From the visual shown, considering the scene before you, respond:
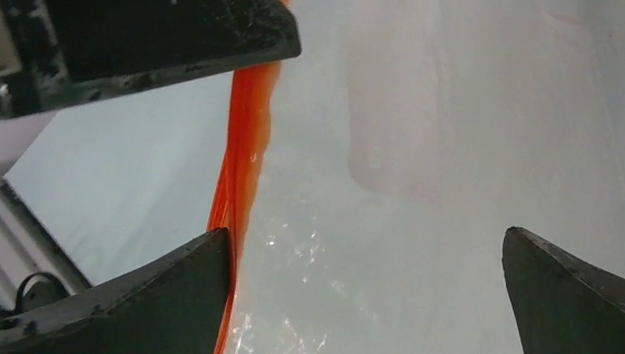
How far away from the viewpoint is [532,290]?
0.12 metres

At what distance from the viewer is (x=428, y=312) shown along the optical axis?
0.31 m

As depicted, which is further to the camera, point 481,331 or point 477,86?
point 477,86

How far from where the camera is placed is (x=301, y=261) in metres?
0.37

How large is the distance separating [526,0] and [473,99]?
9.9cm

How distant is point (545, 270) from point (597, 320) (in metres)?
0.03

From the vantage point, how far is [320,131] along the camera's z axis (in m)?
0.41

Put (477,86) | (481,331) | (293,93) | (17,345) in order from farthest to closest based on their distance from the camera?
(293,93), (477,86), (481,331), (17,345)

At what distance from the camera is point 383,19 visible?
1.397 ft

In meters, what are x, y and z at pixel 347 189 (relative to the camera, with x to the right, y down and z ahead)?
(0.029, 0.010, 0.374)

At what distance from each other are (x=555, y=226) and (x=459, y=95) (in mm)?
126

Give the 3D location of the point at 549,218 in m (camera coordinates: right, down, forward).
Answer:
(0.158, 0.028, 0.299)

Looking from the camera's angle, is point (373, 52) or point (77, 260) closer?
point (373, 52)

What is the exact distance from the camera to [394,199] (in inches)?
13.92

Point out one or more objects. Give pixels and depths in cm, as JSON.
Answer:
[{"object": "zip-top bag", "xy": [427, 282], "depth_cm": 31.9}]

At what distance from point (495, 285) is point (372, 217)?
102 millimetres

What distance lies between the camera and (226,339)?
36.5cm

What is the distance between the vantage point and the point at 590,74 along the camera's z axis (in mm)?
323
